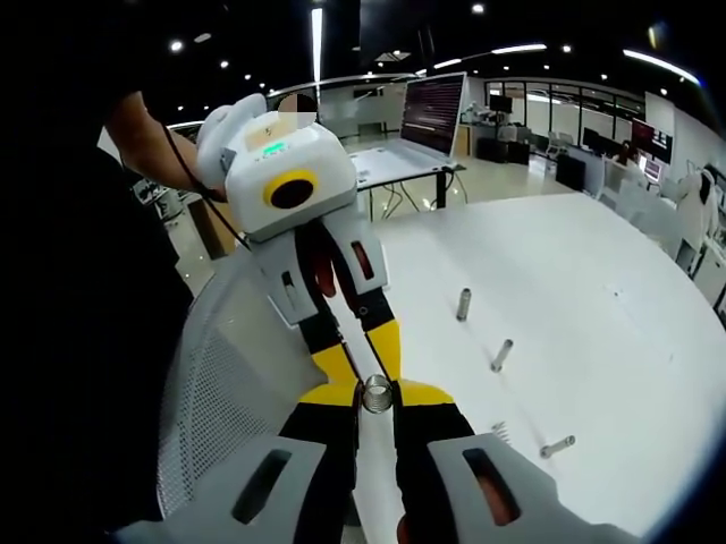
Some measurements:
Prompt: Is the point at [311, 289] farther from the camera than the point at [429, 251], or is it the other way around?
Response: point at [429, 251]

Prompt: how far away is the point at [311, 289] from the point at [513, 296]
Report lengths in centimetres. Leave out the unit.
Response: 36.0

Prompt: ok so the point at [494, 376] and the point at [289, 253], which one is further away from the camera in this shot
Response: point at [494, 376]

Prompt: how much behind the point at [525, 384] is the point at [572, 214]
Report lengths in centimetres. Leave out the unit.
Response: 34.7

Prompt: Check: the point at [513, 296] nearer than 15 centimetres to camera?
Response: No.

